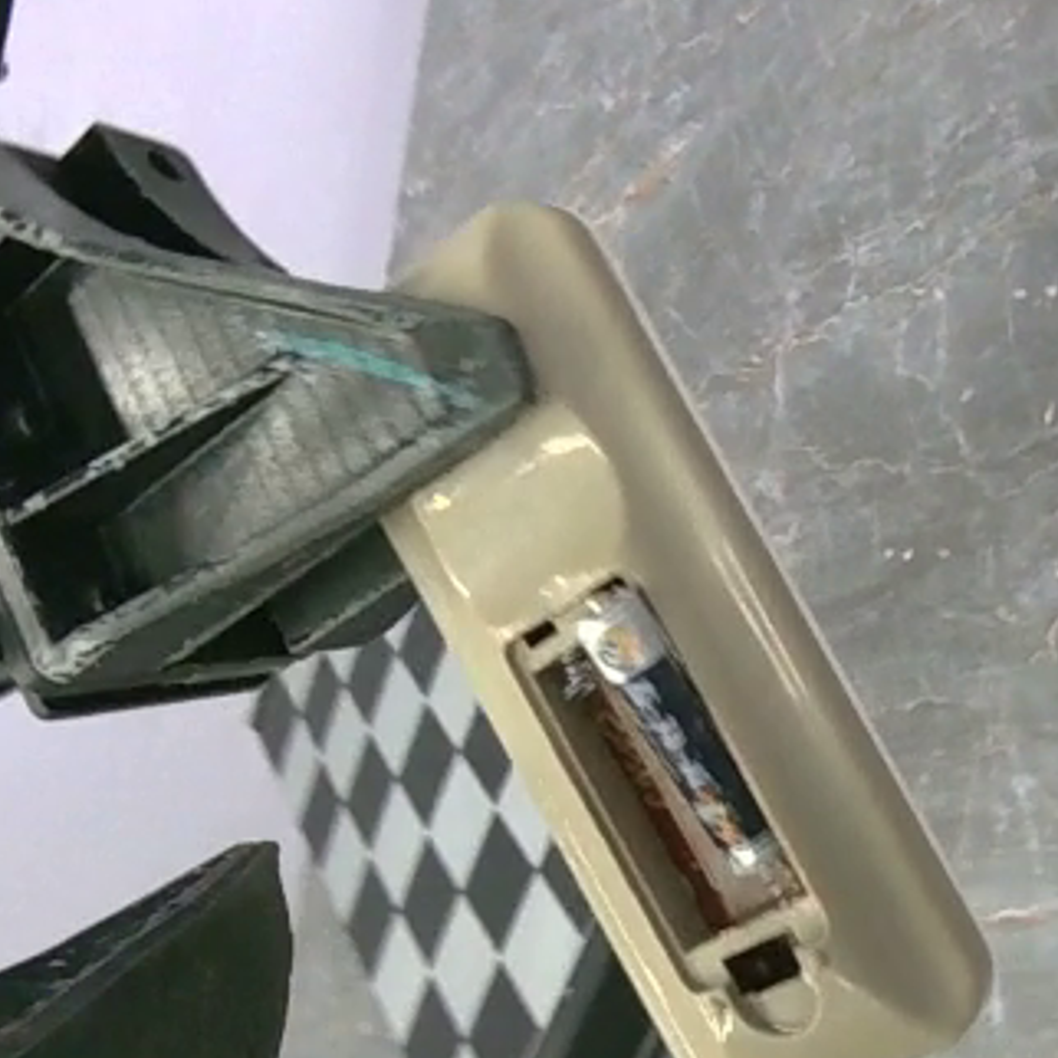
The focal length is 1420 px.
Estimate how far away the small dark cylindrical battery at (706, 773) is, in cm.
19.0
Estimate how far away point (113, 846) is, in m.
0.73
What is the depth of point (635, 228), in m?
0.52
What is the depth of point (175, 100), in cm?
70.9
